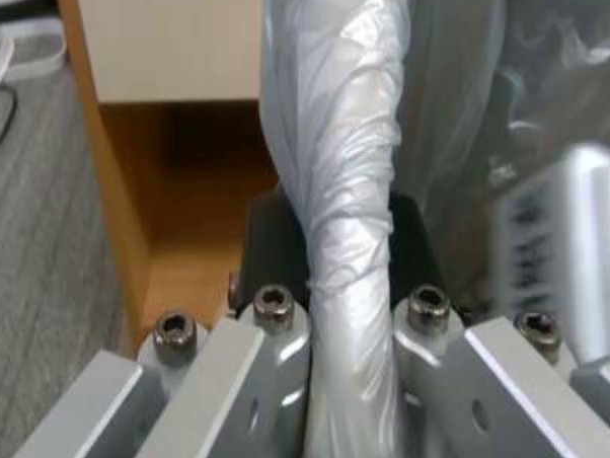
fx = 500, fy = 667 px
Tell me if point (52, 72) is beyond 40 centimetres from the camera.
yep
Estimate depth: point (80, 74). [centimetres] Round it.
Point (80, 74) sits about 34 centimetres away.
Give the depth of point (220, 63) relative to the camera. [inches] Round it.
About 14 inches.
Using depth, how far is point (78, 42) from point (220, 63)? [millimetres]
It comes to 99 millimetres.
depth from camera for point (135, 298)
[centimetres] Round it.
The camera is 47 centimetres from point (135, 298).
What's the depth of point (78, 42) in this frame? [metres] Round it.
Point (78, 42) sits about 0.33 metres away.
